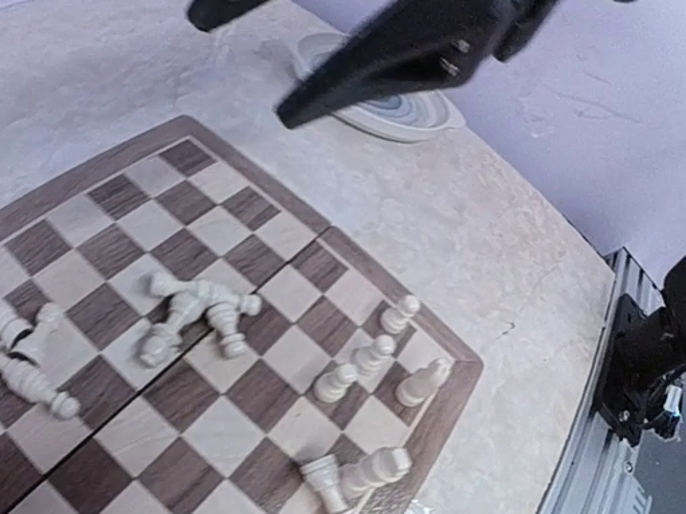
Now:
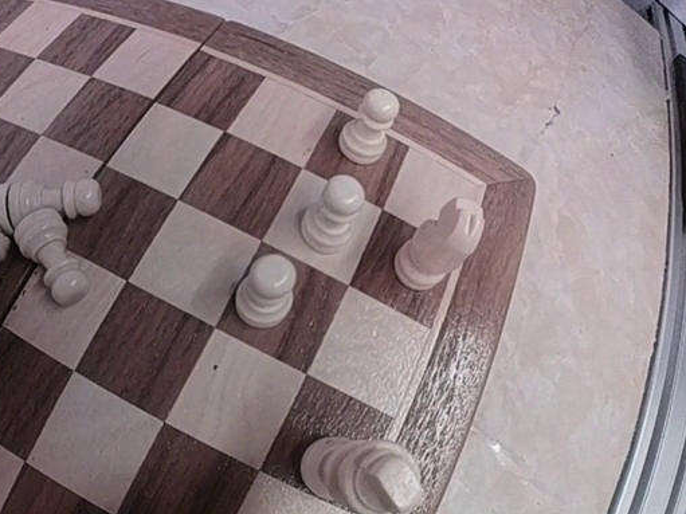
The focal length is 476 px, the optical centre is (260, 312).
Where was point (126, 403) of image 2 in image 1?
[248, 419]
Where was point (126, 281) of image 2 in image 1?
[261, 356]
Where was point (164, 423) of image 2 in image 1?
[265, 436]
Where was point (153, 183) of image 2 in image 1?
[282, 310]
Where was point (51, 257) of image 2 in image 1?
[229, 330]
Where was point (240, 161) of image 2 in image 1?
[329, 313]
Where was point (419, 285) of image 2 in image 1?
[408, 402]
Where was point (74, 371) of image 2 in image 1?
[222, 394]
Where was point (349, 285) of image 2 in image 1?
[371, 394]
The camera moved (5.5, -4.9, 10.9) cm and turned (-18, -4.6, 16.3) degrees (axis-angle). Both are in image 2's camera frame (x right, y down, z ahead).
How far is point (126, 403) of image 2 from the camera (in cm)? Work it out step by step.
Match in image 1: (248, 419)
Lens distortion: small
Corrected for the turn = (248, 419) rotated by (18, 4.6, -16.3) degrees = (295, 263)
Shift in x = 295 − 126 = 169 px
Pixels from centre = 295 − 260 = 35 px
Depth = (focal length × move right − pixels from centre × move ahead) ÷ shift = (476 × 5.5 − 35 × 10.9) ÷ 169 = (2618 − 381.5) ÷ 169 = 2236.5 ÷ 169 = 13.2 cm
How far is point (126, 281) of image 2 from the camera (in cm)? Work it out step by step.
Match in image 1: (261, 356)
Lens distortion: small
Corrected for the turn = (261, 356) rotated by (18, 4.6, -16.3) degrees = (290, 199)
Shift in x = 290 − 126 = 164 px
Pixels from centre = 290 − 260 = 30 px
Depth = (focal length × move right − pixels from centre × move ahead) ÷ shift = (476 × 5.5 − 30 × 10.9) ÷ 164 = (2618 − 327) ÷ 164 = 2291 ÷ 164 = 14.0 cm
